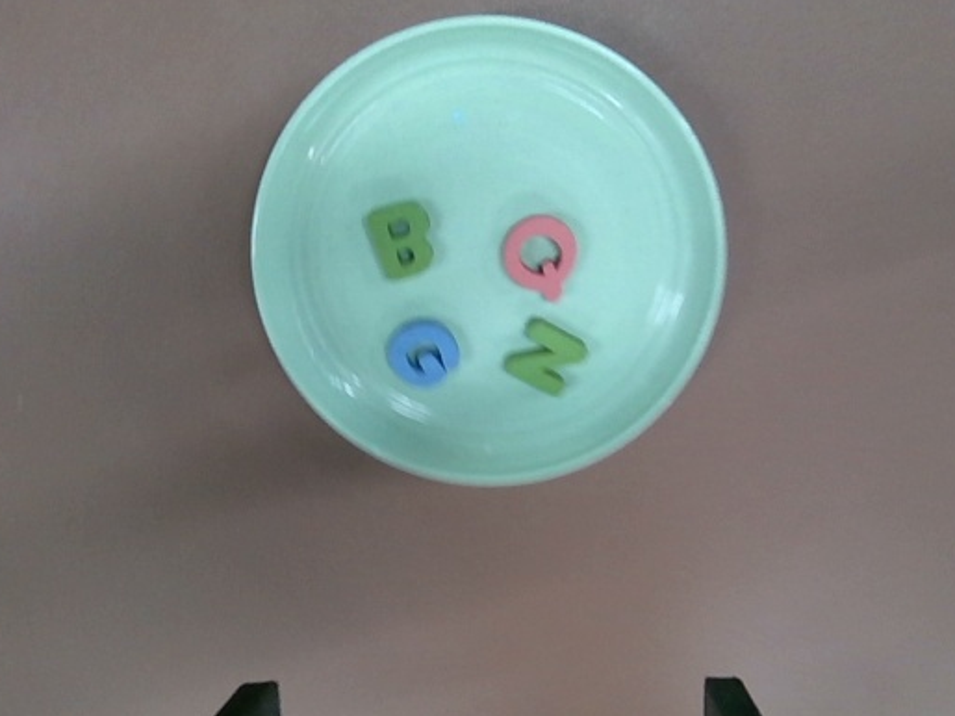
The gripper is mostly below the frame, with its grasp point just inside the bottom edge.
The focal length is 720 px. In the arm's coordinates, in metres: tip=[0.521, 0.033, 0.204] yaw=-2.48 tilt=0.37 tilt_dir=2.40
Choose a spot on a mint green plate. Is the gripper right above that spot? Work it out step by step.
Mint green plate: pixel (492, 121)
Going straight down, the gripper lands at: (484, 361)
Gap right in the picture ≈ 0.008 m
Gap up in the picture ≈ 0.106 m
Picture right, in the arm's axes = (cos(yaw), sin(yaw)) = (cos(-2.48), sin(-2.48)) = (-0.789, -0.614)
Picture up, in the arm's axes = (-sin(yaw), cos(yaw)) = (0.614, -0.789)
Move = gap right × picture right + gap up × picture up = 0.008 × (-0.789, -0.614) + 0.106 × (0.614, -0.789) = (0.059, -0.089) m
Target = tip + move = (0.521, 0.033) + (0.059, -0.089) = (0.580, -0.056) m
Length of the move = √(0.059² + (-0.089)²) = 0.107 m
Lined up (within 0.02 m)? 0.107 ≥ 0.02, so no
